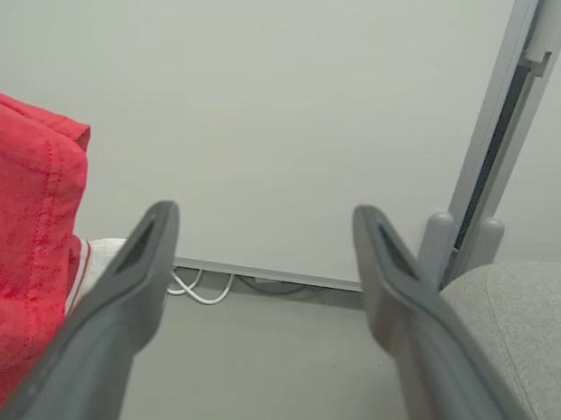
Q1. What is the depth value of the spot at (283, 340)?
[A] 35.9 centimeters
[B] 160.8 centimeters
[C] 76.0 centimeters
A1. [C]

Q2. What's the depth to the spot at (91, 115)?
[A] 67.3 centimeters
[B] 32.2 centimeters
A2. [A]

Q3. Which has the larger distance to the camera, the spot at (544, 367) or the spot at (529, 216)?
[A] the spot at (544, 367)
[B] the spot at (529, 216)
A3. [B]

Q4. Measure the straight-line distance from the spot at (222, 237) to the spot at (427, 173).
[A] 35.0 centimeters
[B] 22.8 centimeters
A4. [A]

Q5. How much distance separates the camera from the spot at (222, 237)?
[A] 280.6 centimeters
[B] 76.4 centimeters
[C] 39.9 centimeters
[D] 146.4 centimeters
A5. [B]

